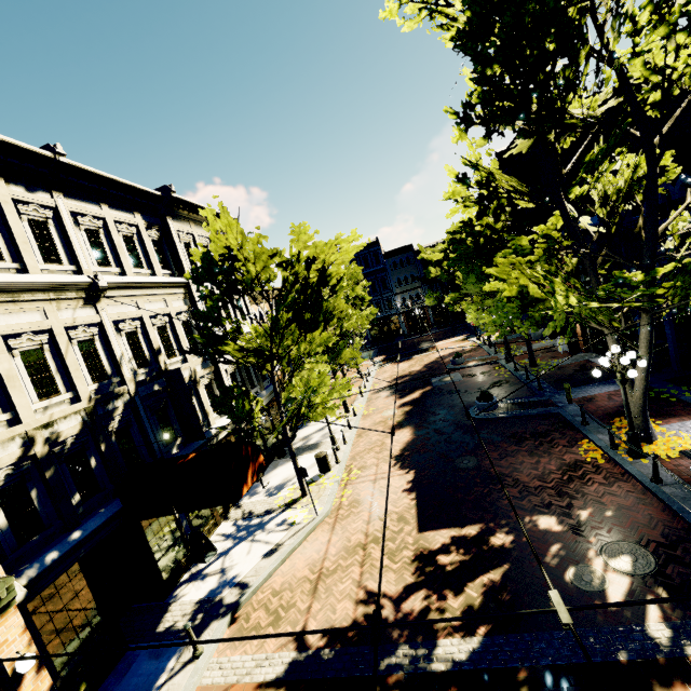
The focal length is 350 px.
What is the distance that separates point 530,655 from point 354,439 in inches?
507

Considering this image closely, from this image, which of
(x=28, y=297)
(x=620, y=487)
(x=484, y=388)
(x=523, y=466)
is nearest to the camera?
(x=28, y=297)

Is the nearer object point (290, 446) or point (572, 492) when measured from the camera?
point (572, 492)

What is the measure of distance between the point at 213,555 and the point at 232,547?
27.6 inches

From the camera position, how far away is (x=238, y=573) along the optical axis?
11.1 meters

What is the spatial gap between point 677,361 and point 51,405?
2386 cm

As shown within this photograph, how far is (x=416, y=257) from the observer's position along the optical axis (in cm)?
4828

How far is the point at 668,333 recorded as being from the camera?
15602 mm

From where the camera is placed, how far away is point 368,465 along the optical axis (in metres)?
15.8

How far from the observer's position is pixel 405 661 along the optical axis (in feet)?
23.6

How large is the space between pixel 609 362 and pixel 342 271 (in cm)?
967

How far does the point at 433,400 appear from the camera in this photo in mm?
21562

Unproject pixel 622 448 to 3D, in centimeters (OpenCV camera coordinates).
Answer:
(922, 343, 1150)

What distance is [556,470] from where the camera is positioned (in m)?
11.7

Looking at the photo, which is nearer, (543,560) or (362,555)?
(543,560)

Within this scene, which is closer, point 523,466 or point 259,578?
point 259,578

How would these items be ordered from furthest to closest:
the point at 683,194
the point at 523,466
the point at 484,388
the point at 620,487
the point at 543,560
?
the point at 484,388 > the point at 683,194 > the point at 523,466 > the point at 620,487 > the point at 543,560

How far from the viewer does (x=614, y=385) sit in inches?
630

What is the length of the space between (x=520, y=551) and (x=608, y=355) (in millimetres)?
6513

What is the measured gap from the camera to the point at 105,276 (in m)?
11.7

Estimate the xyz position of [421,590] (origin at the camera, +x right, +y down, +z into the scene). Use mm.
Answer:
(1921, 6171, 8719)

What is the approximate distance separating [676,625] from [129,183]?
19.8 metres

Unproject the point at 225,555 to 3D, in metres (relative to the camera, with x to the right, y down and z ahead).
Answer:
(-4.26, 7.43, 12.23)
